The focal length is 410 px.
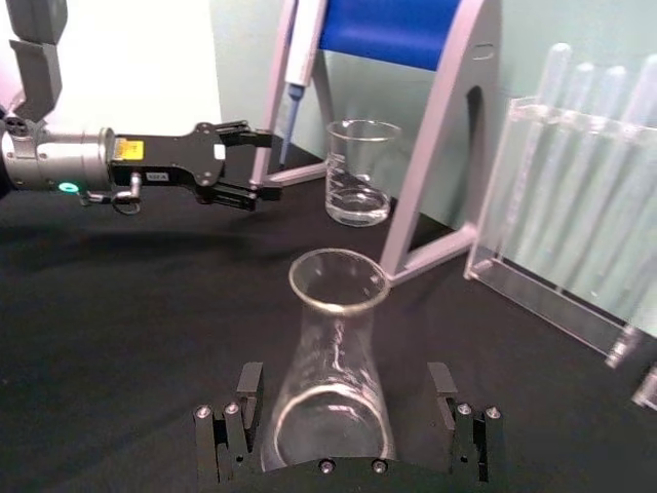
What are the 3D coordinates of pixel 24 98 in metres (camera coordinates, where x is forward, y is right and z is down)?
(0.290, -0.218, -0.108)

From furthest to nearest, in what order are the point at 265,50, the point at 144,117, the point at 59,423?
the point at 144,117, the point at 265,50, the point at 59,423

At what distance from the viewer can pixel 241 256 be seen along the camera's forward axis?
45.5 cm

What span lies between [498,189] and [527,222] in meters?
0.08

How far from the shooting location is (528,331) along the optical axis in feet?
1.21

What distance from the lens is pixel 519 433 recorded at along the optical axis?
0.28 meters

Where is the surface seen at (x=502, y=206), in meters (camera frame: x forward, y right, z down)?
(0.402, 0.176, -0.040)

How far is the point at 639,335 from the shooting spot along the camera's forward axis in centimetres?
36.7

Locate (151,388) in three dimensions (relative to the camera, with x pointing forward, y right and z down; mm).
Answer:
(301, -130, 106)

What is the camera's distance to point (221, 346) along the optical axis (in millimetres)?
338

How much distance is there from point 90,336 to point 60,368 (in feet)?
0.12

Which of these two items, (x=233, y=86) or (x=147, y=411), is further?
(x=233, y=86)

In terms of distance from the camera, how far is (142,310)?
0.37m

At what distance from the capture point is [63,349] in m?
0.33

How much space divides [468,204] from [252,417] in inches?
16.00

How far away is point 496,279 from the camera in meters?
0.43

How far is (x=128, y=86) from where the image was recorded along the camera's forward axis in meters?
0.93

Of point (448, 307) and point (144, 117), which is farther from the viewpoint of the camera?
point (144, 117)

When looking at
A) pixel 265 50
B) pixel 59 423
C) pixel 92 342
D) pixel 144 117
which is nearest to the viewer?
pixel 59 423

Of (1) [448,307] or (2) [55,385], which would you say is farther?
(1) [448,307]

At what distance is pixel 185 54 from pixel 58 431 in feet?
2.99

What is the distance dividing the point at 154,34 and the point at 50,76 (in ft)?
2.44

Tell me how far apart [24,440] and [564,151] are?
0.50 meters
